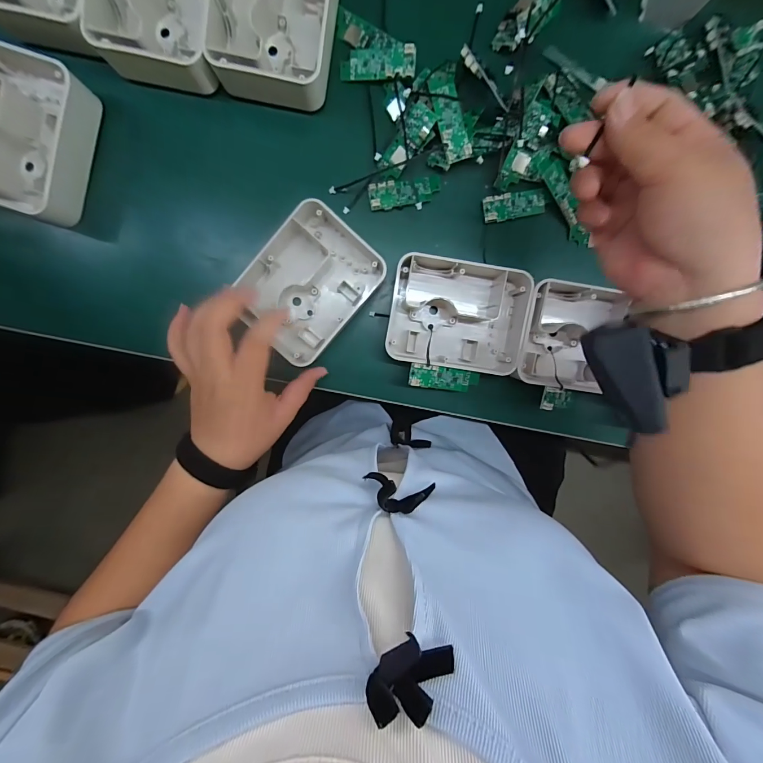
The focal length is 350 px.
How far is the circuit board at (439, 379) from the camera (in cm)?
34.2
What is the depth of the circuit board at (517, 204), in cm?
34.9
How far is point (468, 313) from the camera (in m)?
0.33
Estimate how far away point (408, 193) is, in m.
0.34
